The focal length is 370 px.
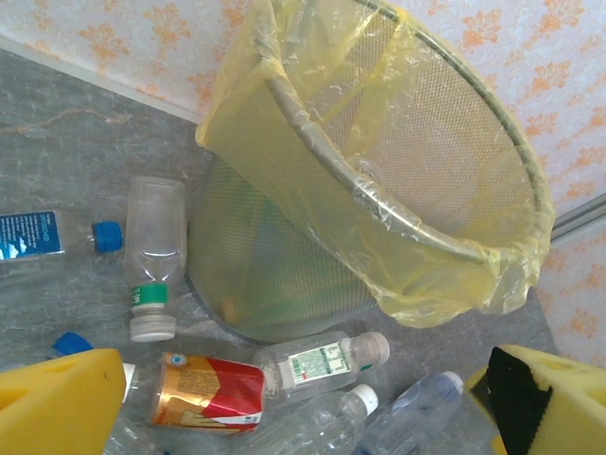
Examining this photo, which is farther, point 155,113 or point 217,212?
point 155,113

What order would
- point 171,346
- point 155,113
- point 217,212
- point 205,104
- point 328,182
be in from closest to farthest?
point 328,182, point 217,212, point 171,346, point 155,113, point 205,104

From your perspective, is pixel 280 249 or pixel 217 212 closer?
pixel 280 249

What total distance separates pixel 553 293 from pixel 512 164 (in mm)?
612

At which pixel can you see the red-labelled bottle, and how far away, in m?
(208, 391), 0.315 m

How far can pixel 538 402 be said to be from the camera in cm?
7.3

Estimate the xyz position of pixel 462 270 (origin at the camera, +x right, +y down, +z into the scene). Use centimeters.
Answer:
(9.5, 2.4, 21.5)

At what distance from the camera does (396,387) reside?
480mm

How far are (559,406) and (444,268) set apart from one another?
0.498ft

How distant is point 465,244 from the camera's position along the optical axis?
0.205 metres

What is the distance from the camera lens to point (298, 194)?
0.703ft

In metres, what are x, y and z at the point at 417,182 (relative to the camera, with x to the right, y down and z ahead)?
(0.132, -0.051, 0.415)

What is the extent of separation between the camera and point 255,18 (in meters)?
0.219

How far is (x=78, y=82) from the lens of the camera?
1.584 feet

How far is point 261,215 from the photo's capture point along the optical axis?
0.278 m

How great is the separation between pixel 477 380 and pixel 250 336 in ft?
0.751

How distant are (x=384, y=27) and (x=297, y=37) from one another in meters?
0.099

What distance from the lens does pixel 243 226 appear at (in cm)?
30.8
